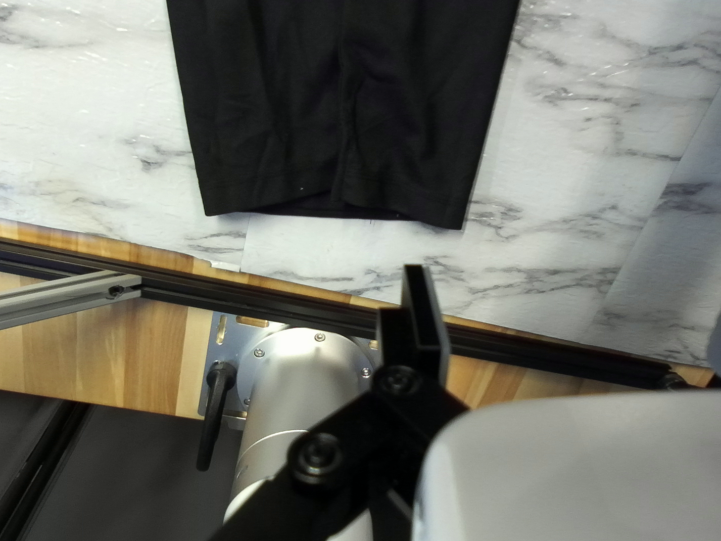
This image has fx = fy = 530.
Q: For this image, determine the depth of the dark metal rail at [176, 291]. (Unit: meters)
A: 0.430 meters
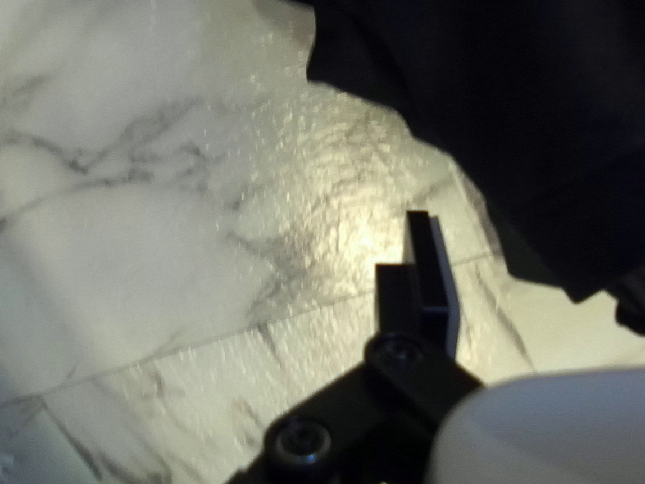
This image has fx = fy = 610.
Q: For this image, determine the depth of the spot at [7, 398]. (Unit: meters)
A: 0.414 meters
